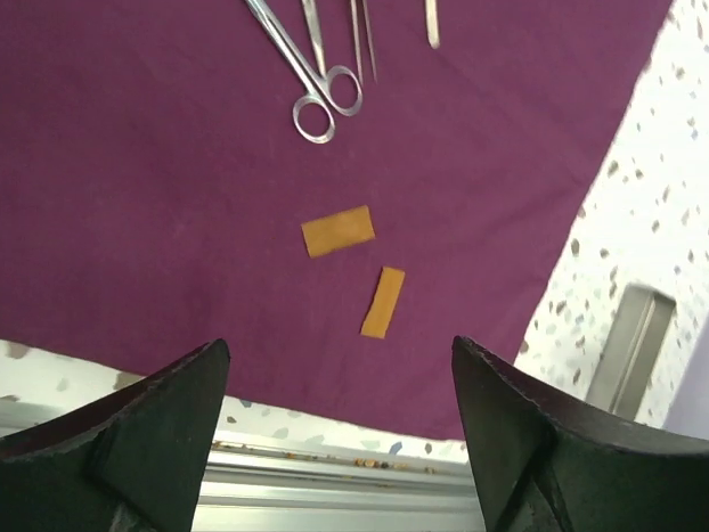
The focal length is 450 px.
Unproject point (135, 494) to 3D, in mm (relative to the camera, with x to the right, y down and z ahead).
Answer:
(-42, 44, 85)

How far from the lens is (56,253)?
0.807 ft

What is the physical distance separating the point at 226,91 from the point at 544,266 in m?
0.354

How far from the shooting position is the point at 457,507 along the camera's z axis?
48.0cm

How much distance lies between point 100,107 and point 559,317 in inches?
18.88

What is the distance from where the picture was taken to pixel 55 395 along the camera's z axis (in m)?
0.261

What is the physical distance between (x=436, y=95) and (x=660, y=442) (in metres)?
0.334

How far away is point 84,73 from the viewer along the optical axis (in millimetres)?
237

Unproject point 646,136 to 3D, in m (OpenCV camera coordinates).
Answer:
(0.351, -0.156, 0.521)

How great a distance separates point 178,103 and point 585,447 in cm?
27.0

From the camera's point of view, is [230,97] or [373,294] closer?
[230,97]

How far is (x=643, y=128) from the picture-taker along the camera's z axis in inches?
20.24

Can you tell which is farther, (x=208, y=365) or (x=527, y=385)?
(x=208, y=365)

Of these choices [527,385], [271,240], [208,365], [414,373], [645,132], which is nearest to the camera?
[527,385]

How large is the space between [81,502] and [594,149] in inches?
20.66

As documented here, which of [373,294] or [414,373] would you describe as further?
[414,373]

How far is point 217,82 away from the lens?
0.270 metres

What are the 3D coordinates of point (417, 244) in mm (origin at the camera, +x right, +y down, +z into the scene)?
(53, -18, 373)

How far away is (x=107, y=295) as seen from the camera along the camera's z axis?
0.263 meters

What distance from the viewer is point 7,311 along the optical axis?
24.0 cm

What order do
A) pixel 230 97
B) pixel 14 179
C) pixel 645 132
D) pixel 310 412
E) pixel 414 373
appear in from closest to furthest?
1. pixel 14 179
2. pixel 230 97
3. pixel 310 412
4. pixel 414 373
5. pixel 645 132

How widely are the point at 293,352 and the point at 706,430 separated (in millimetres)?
750

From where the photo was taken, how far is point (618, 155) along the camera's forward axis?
50.1 cm
